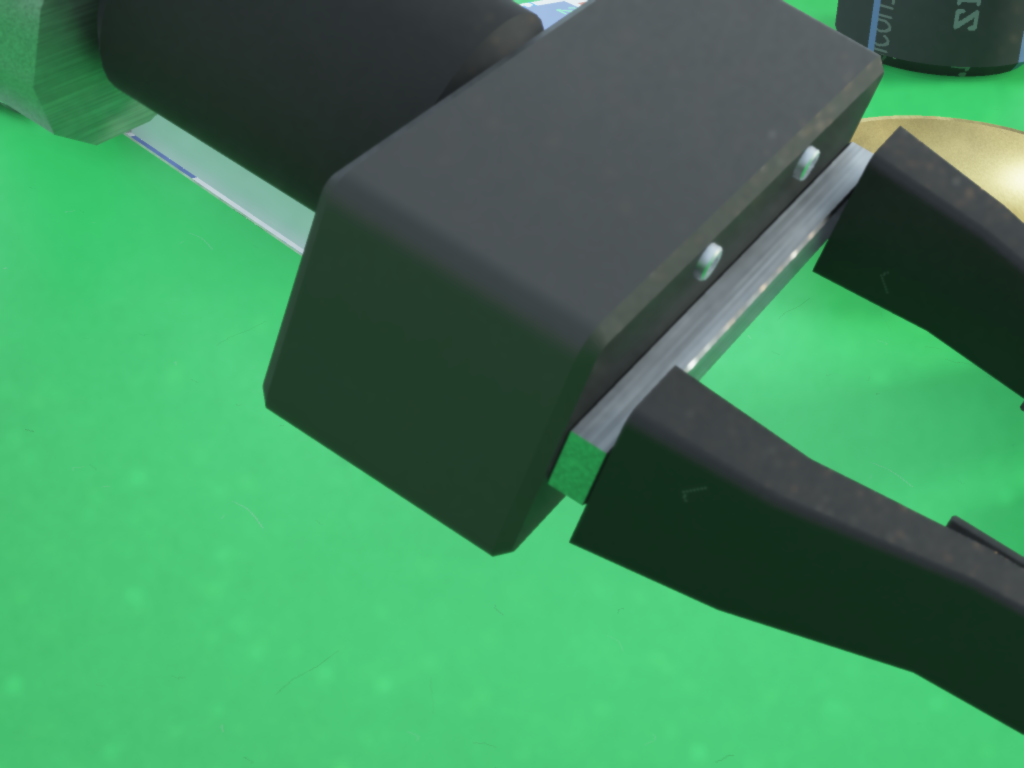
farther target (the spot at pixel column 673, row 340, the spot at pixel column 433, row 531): the spot at pixel column 433, row 531
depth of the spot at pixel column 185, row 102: 28 cm
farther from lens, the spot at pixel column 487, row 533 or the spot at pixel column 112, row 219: the spot at pixel column 112, row 219
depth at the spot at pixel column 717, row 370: 58 cm
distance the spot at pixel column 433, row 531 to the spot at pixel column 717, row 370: 12 cm
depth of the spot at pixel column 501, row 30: 27 cm
